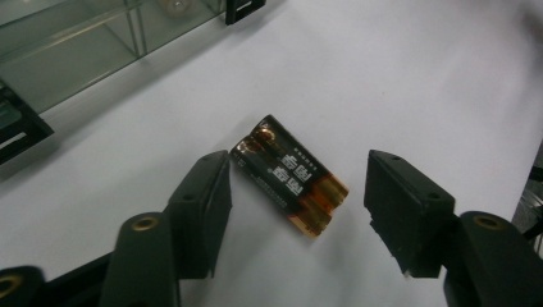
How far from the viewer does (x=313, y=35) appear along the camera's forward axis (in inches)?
6.48

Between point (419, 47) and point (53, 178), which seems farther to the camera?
point (419, 47)

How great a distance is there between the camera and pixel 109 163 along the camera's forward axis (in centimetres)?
10.9

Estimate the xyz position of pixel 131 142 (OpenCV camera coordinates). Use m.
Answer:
(-0.058, -0.005, 0.114)

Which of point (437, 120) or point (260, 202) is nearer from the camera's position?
point (260, 202)

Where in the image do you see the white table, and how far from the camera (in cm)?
(415,82), 17.8 cm

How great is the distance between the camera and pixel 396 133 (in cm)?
15.9

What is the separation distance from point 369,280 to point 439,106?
0.12 m

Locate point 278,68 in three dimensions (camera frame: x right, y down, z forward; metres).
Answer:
(0.004, -0.046, 0.149)

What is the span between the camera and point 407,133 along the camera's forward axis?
0.16m

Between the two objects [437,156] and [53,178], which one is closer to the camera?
[53,178]

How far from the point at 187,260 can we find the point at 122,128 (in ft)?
0.24

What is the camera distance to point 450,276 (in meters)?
0.07

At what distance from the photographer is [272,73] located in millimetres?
147

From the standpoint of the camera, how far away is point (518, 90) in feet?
0.69

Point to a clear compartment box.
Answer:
(82, 58)

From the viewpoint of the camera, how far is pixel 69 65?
0.318 feet

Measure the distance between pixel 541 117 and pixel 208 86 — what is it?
0.24 meters
